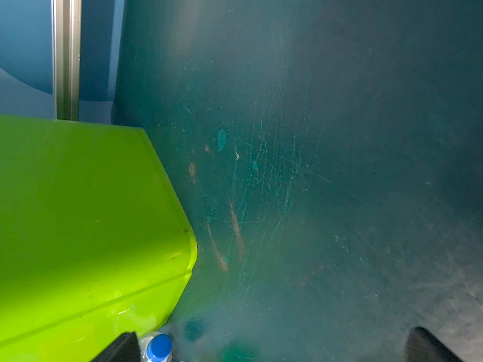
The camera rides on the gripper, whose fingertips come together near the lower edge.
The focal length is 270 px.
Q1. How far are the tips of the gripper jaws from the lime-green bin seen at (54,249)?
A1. 230 millimetres away.

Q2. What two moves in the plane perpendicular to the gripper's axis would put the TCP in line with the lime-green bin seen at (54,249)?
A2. Go 179 millimetres to the left and 62 millimetres down.

